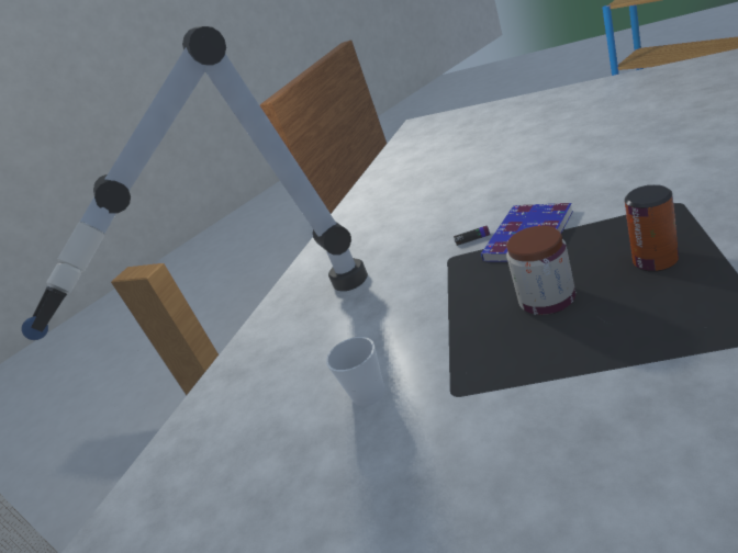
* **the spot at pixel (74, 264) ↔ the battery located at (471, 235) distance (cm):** 72.8
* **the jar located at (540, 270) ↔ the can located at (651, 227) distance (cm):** 17.8
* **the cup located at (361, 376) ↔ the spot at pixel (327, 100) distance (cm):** 175.4
